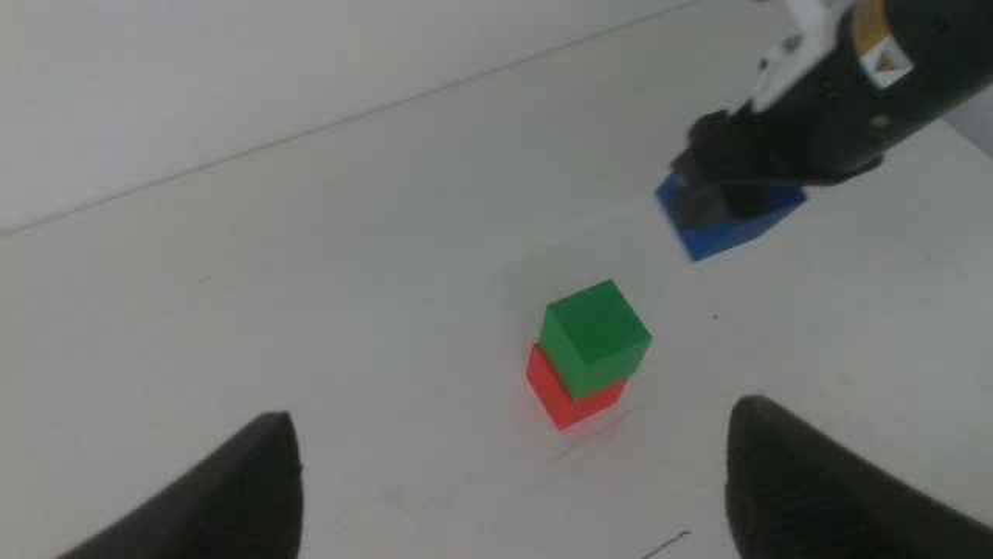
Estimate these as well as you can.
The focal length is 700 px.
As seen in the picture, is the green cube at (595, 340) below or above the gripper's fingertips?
In the picture, the green cube at (595, 340) is above the gripper's fingertips.
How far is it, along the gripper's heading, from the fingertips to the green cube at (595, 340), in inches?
The green cube at (595, 340) is 11.3 in ahead.
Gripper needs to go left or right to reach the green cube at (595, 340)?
The answer is right.
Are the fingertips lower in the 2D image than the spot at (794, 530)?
No.
